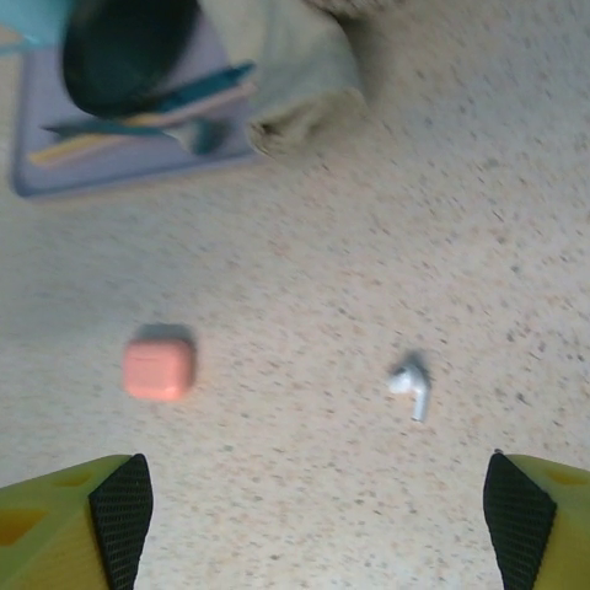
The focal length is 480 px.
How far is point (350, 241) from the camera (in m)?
0.30
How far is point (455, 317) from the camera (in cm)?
26.9
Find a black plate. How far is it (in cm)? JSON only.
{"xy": [123, 48], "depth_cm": 40.2}
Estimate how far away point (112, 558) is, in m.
0.08
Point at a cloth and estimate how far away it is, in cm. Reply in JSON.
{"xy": [305, 74], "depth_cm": 27.5}
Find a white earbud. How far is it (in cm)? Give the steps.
Pixel: (407, 380)
Endpoints: (397, 369), (427, 407)
Size in pixels = sqrt((427 - 397)**2 + (407 - 369)**2) = 48 px
True size ~ 2.6 cm
Depth = focal length * true size / size in pixels = 480 * 2.6 / 48 = 26.0 cm
